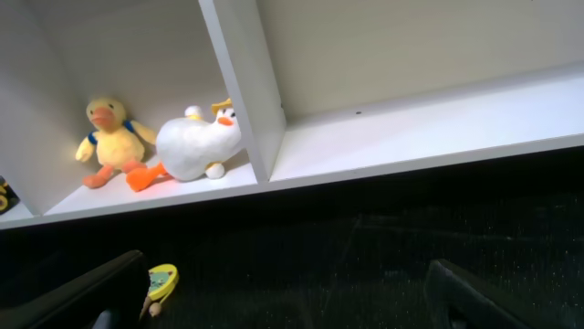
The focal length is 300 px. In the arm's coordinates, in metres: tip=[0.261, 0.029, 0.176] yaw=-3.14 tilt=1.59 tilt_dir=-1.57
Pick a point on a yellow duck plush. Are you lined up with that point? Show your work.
Yellow duck plush: at (114, 140)
Where the gripper would land if lowered straight down: below the picture
Error right in the picture ≈ -0.280 m
Error up in the picture ≈ 0.328 m
Picture right, in the arm's axes = (cos(yaw), sin(yaw)) = (cos(-3.14), sin(-3.14)) = (-1.000, -0.002)
Picture up, in the arm's axes = (-sin(yaw), cos(yaw)) = (0.002, -1.000)
Move = error right · picture right + error up · picture up = -0.280 · (-1.000, -0.002) + 0.328 · (0.002, -1.000) = (0.281, -0.327) m
New position = tip + move = (0.261, 0.029) + (0.281, -0.327) = (0.542, -0.298) m
Distance to move = √(0.281² + (-0.327)²) = 0.431 m
Lined up (within 0.02 m)? 0.431 ≥ 0.02, so no
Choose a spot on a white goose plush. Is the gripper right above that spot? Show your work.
White goose plush: at (197, 144)
Where the gripper would land if lowered straight down: below the picture
Error right in the picture ≈ -0.123 m
Error up in the picture ≈ 0.238 m
Picture right, in the arm's axes = (cos(yaw), sin(yaw)) = (cos(-3.14), sin(-3.14)) = (-1.000, -0.002)
Picture up, in the arm's axes = (-sin(yaw), cos(yaw)) = (0.002, -1.000)
Move = error right · picture right + error up · picture up = -0.123 · (-1.000, -0.002) + 0.238 · (0.002, -1.000) = (0.123, -0.238) m
New position = tip + move = (0.261, 0.029) + (0.123, -0.238) = (0.384, -0.209) m
Distance to move = √(0.123² + (-0.238)²) = 0.268 m
Lined up (within 0.02 m)? 0.268 ≥ 0.02, so no
